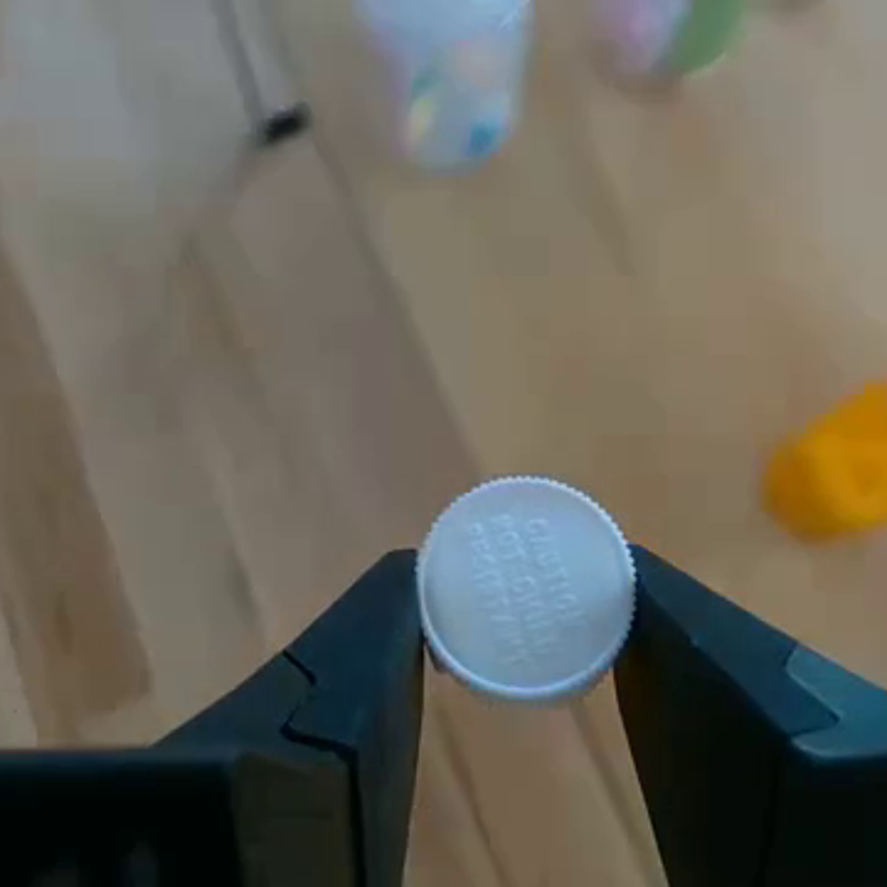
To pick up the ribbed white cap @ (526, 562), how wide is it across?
2.5 cm

